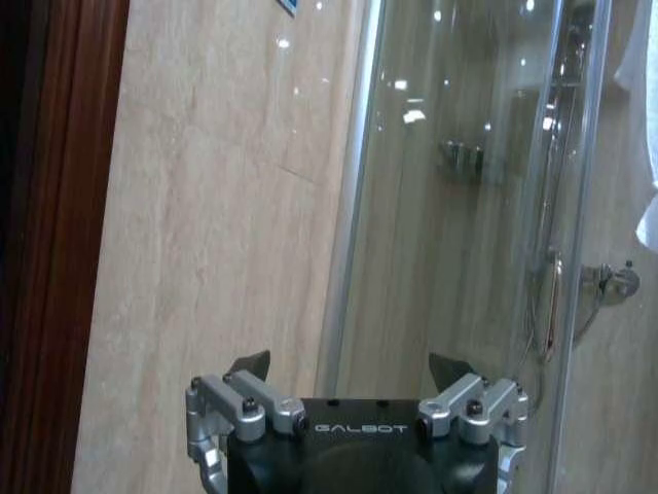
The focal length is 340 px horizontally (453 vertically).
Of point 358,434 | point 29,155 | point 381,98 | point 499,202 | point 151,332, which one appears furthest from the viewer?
point 381,98

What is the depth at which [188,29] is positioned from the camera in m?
0.450

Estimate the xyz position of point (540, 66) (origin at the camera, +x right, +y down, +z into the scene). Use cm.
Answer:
(37.8, -25.4, 62.0)

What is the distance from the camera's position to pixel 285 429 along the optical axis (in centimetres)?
12.2

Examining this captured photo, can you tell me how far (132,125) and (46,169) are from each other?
97 millimetres

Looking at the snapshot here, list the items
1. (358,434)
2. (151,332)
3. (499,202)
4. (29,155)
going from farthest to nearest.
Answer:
(499,202), (151,332), (29,155), (358,434)

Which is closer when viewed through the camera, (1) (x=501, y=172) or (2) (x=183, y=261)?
(2) (x=183, y=261)

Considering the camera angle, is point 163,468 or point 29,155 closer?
point 29,155

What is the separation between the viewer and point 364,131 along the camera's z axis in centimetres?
79.2

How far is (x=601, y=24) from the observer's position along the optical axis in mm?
586

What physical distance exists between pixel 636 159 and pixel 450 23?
419mm

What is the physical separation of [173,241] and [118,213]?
0.072 m

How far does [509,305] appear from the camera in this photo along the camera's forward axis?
23.89 inches

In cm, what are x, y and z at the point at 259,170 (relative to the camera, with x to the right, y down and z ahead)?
(-12.9, -10.1, 57.0)

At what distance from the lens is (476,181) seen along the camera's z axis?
2.262 feet

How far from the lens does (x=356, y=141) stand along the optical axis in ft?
2.575

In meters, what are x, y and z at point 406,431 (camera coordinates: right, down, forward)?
(0.026, 0.050, 0.124)

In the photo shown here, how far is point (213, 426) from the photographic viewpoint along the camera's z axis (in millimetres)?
147

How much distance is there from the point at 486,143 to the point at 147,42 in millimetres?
618

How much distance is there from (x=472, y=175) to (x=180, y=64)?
1.827 ft

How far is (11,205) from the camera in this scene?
0.335m

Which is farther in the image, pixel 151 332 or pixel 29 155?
pixel 151 332

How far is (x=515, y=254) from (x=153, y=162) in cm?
59.9
